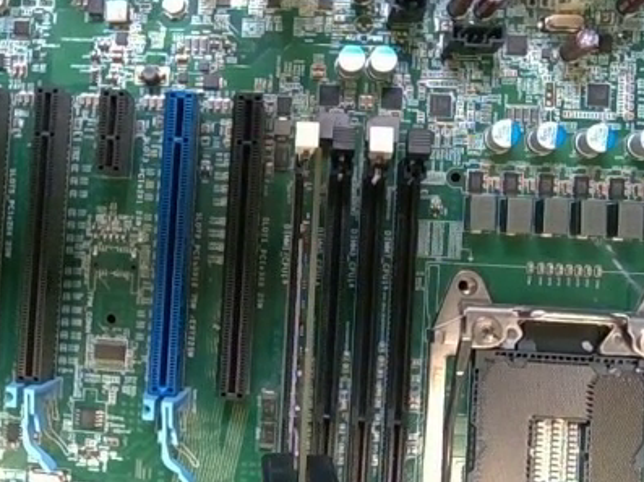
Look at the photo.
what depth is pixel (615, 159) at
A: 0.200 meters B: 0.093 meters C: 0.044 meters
A
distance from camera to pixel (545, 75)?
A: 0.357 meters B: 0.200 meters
B
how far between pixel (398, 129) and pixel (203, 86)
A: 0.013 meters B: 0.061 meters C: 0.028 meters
B
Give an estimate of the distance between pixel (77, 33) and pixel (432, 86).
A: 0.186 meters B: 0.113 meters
B
